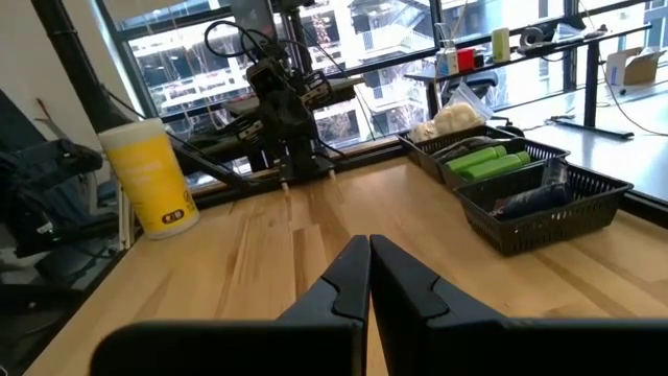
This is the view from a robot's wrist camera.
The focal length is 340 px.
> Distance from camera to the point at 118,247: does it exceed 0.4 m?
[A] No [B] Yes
[B] Yes
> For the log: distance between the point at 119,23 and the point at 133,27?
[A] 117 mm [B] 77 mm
[A] 117 mm
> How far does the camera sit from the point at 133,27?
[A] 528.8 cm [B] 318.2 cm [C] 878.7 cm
[B] 318.2 cm
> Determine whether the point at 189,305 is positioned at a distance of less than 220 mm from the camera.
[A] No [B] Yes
[A] No
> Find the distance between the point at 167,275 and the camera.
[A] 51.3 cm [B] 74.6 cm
[A] 51.3 cm
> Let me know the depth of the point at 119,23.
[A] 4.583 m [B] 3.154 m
[B] 3.154 m
